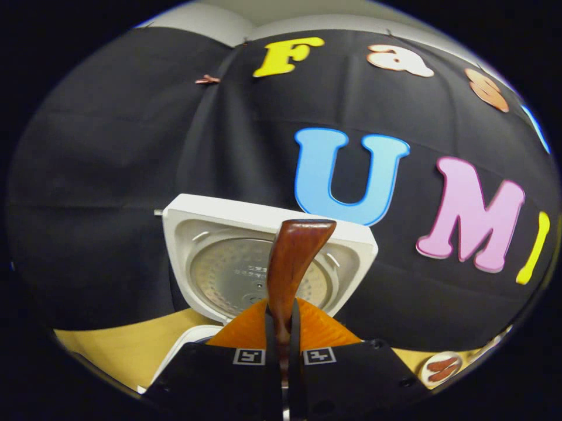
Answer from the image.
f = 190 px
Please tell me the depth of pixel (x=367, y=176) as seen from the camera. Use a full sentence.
From the lens, pixel (x=367, y=176) is about 45.1 centimeters away.
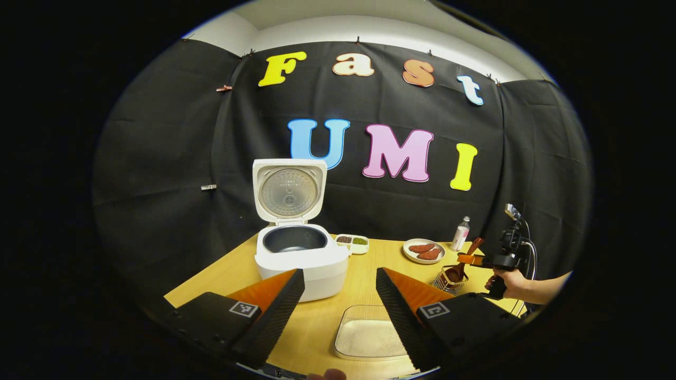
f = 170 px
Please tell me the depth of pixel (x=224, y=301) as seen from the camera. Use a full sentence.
From the lens, pixel (x=224, y=301) is about 6.2 centimeters away.
